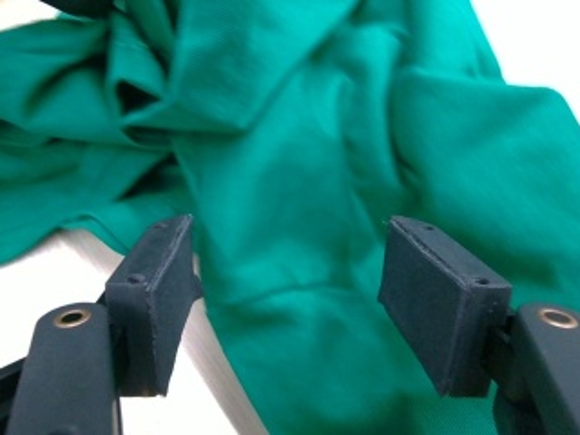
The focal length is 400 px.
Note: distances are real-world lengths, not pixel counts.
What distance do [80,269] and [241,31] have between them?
0.097 meters

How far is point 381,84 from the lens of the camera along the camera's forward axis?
115 mm

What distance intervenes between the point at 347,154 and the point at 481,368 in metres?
0.066

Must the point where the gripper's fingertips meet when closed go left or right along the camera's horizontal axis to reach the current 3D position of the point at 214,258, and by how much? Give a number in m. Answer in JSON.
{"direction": "left", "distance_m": 0.020}

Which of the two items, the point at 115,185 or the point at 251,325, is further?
the point at 115,185

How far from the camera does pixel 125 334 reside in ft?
0.200

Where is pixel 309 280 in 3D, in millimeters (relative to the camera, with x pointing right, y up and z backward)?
(5, -17, -109)

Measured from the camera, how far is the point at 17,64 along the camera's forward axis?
0.376ft

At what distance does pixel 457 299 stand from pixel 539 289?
1.60 inches

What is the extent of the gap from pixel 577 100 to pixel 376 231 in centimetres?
15.5

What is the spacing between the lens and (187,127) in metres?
0.115

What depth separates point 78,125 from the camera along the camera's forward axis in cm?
12.0

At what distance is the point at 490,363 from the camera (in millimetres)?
65

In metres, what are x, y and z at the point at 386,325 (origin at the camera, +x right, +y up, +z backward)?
(0.025, -0.028, -0.106)

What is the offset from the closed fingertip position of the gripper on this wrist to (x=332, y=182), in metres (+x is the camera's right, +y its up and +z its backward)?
(0.014, 0.017, -0.001)

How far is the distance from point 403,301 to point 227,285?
0.167 feet

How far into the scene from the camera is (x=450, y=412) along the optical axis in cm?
9.6

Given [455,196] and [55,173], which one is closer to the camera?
[455,196]

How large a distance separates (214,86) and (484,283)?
0.085m

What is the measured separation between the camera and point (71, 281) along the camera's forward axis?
133 millimetres

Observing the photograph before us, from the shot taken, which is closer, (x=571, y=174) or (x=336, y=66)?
(x=571, y=174)

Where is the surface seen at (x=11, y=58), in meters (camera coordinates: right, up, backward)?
(-0.087, 0.050, -0.115)

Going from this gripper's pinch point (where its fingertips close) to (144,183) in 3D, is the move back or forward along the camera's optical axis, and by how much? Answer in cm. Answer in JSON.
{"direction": "forward", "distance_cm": 2.2}

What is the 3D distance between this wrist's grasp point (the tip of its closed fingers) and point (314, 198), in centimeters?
1.5

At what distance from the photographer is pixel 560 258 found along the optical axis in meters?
0.093
